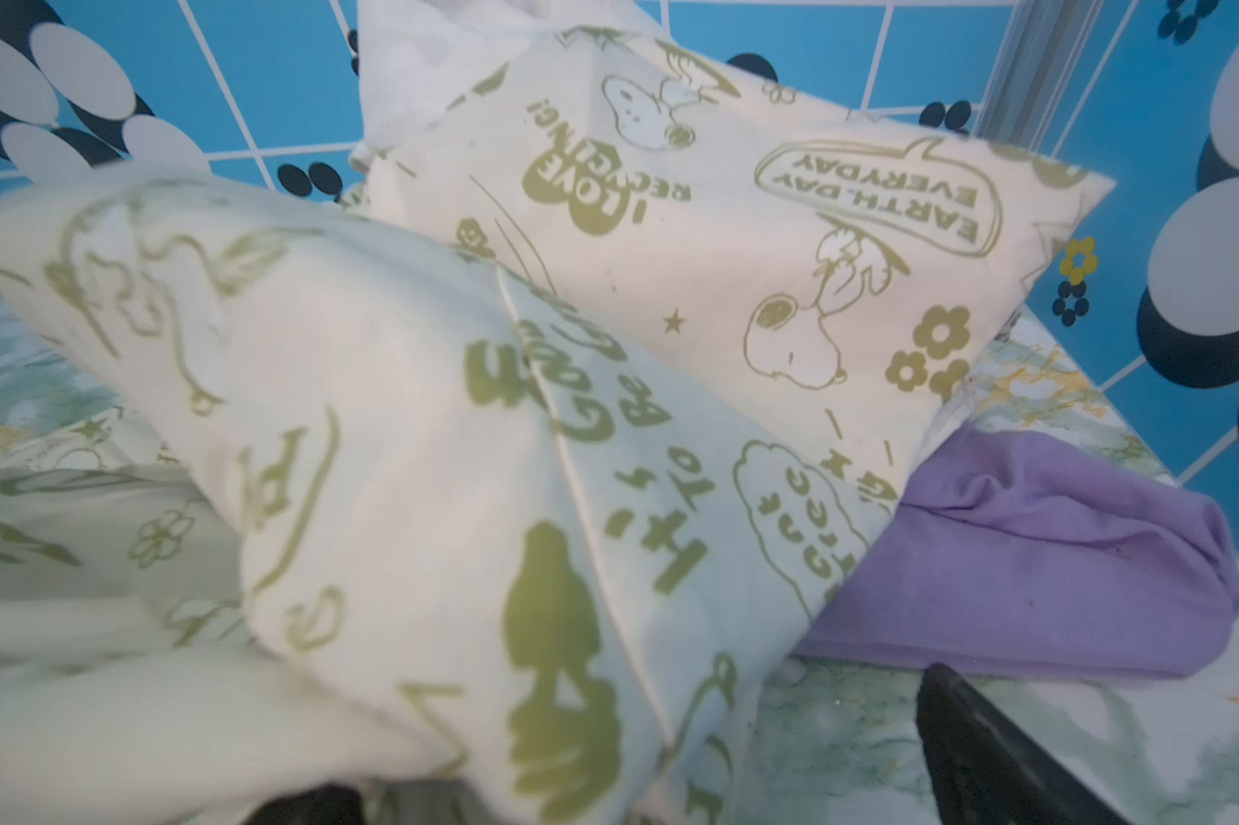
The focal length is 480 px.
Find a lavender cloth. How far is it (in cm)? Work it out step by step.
Location: (1042, 564)
Edges: (1015, 674), (1035, 433)
Size in pixels = √((1035 − 1015)² + (674 − 433)²) = 242 px
True size ≈ 9.4 cm
Distance = focal length × true size ÷ size in pixels = 480 × 9.4 ÷ 242 = 18.6 cm
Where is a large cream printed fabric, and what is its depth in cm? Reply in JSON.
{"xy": [813, 248], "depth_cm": 14.6}
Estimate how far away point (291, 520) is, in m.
0.061
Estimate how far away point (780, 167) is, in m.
0.164
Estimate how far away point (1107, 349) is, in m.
0.327
